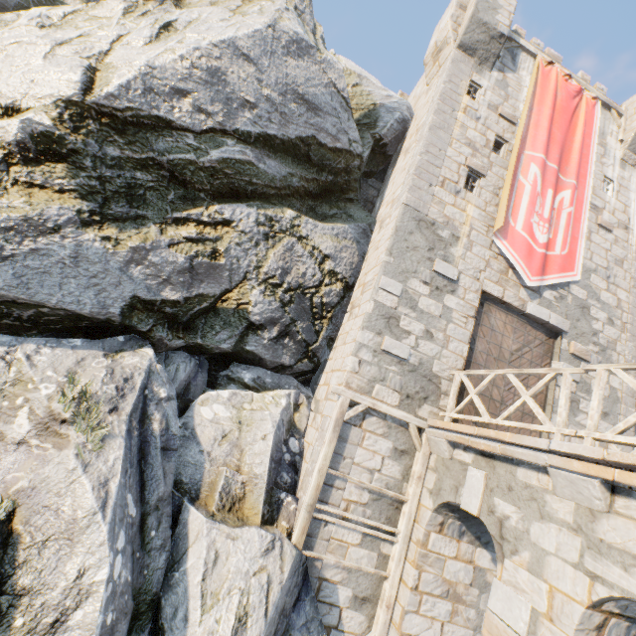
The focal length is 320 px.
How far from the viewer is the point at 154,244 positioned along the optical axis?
673cm

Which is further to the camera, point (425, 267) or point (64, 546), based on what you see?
point (425, 267)

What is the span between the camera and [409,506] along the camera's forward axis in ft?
22.9

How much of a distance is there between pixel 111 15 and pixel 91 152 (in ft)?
18.6

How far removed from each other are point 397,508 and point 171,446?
16.4 ft

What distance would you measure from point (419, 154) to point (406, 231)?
2.53m

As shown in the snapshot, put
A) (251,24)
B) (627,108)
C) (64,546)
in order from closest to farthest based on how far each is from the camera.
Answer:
(64,546)
(251,24)
(627,108)

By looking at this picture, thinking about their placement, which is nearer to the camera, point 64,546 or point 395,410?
point 64,546

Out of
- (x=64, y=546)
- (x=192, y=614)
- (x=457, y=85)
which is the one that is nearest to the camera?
(x=64, y=546)

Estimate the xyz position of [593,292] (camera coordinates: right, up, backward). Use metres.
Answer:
(8.79, 0.81, -10.14)

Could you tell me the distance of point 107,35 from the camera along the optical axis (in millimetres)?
7727

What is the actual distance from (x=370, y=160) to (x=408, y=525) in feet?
37.7

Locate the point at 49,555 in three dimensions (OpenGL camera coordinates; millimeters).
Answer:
(-3353, -2957, -3967)

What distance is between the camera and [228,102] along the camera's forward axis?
7.72m

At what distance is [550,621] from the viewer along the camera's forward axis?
13.3 ft

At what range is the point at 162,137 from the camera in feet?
22.9

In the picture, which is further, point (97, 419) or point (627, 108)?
point (627, 108)

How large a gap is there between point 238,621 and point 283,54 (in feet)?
41.4

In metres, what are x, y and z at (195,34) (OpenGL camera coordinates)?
(-3.07, 7.09, -7.95)

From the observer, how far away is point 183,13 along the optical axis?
29.5 ft

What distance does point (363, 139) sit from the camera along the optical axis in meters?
10.9

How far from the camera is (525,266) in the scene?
9.23m

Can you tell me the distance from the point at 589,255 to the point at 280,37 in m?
11.6
